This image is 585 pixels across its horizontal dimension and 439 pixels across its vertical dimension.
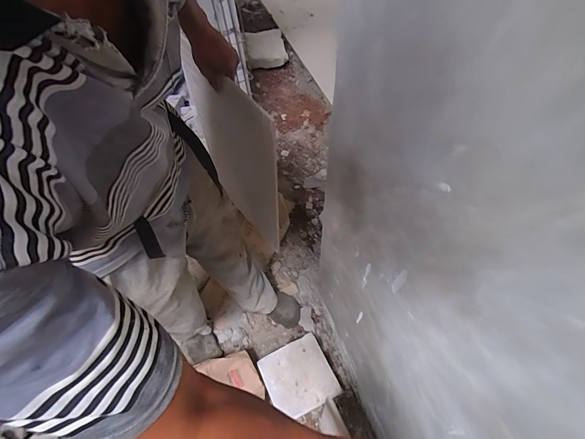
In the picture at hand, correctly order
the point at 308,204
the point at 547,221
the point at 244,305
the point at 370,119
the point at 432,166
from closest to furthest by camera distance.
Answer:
the point at 547,221 < the point at 432,166 < the point at 370,119 < the point at 244,305 < the point at 308,204

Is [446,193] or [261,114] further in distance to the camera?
[261,114]

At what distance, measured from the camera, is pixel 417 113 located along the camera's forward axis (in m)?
0.294

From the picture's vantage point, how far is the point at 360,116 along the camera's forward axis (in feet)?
1.315

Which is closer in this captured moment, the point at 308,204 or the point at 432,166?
the point at 432,166

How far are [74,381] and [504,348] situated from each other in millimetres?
335

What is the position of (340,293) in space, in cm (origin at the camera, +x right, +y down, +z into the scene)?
(12.1, 18.5, 83.4)

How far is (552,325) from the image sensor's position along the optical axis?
0.232 meters

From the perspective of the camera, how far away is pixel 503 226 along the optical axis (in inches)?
9.59

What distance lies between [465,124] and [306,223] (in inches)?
43.46

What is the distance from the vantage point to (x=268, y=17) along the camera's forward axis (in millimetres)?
1952

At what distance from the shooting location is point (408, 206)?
0.367 meters

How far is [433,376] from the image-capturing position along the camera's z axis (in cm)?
46.3

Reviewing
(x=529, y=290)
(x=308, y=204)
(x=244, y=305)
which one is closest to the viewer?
(x=529, y=290)

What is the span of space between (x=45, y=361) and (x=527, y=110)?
317 mm

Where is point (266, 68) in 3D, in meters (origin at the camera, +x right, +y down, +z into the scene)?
(-0.132, -0.779, 1.729)

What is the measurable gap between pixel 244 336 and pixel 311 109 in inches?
44.61

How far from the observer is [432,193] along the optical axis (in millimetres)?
316

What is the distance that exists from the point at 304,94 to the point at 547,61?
1.646 metres

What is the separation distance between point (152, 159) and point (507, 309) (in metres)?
0.371

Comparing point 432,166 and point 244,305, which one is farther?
point 244,305

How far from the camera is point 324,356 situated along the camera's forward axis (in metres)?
1.046

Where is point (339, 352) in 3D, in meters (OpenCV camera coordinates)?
(0.149, 0.421, 1.058)
